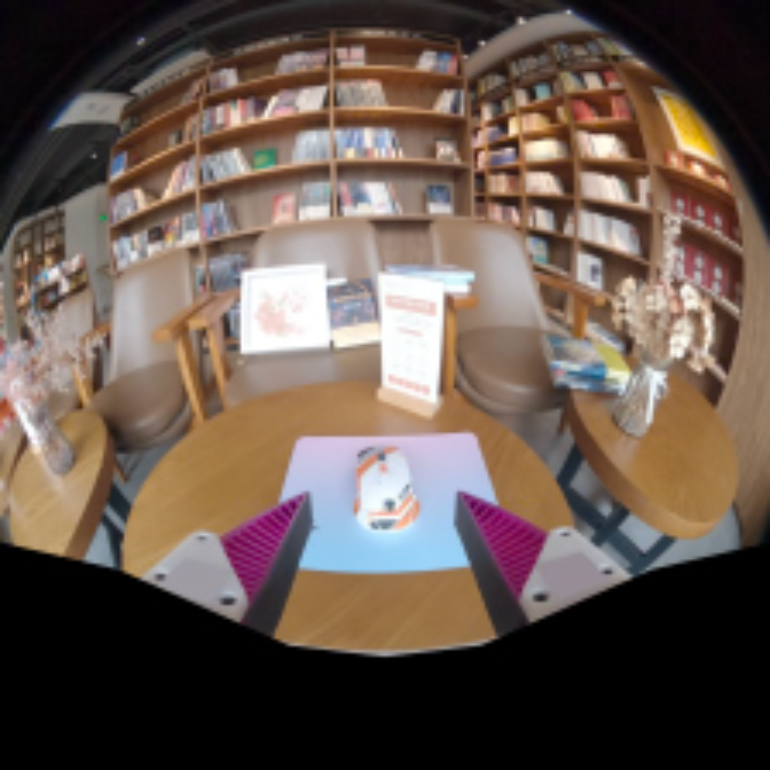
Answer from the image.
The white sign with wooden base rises 0.197 m from the work surface.
